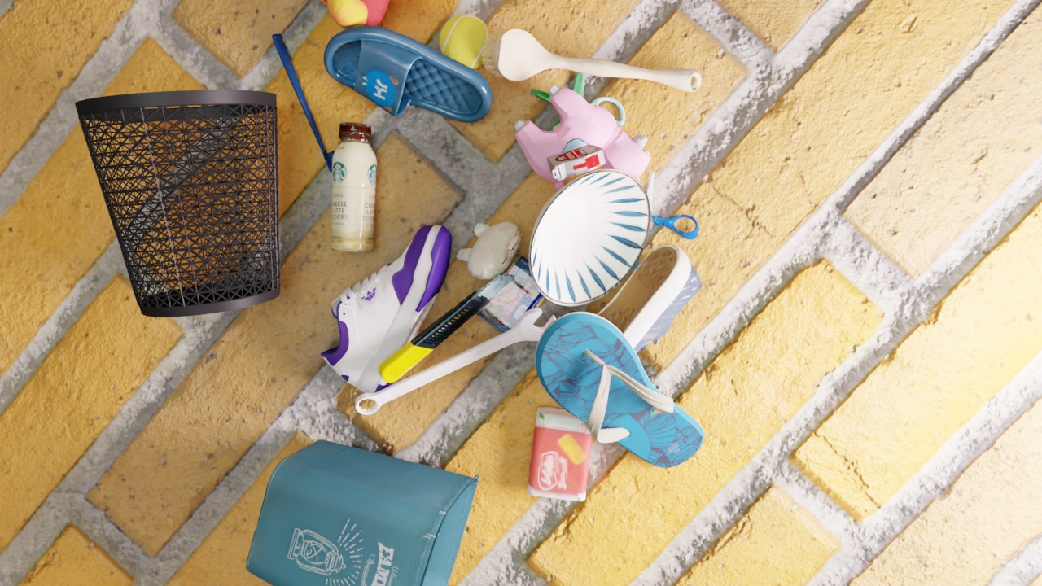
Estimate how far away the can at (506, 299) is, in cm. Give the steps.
Opposite edges: (527, 261), (485, 321)
Real size parallel to the image plane ≈ 9.4 cm
Size in pixels = √((527 - 485)² + (321 - 261)²) = 73 px
Focal length ≈ 750 px
Depth = focal length × real size / size in pixels = 750 × 9.4 / 73 = 96.6 cm
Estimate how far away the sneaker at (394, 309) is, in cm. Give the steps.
Opposite edges: (441, 225), (350, 385)
Real size parallel to the image plane ≈ 23.4 cm
Size in pixels = √((441 - 350)² + (385 - 225)²) = 184 px
Depth = focal length × real size / size in pixels = 750 × 23.4 / 184 = 95.4 cm
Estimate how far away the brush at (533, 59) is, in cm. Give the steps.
Opposite edges: (484, 41), (695, 91)
Real size parallel to the image plane ≈ 26.3 cm
Size in pixels = √((695 - 484)² + (91 - 41)²) = 217 px
Depth = focal length × real size / size in pixels = 750 × 26.3 / 217 = 90.9 cm
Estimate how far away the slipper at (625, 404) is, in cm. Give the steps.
Opposite edges: (552, 323), (674, 467)
Real size parallel to the image plane ≈ 22.4 cm
Size in pixels = √((674 - 552)² + (467 - 323)²) = 189 px
Depth = focal length × real size / size in pixels = 750 × 22.4 / 189 = 88.9 cm
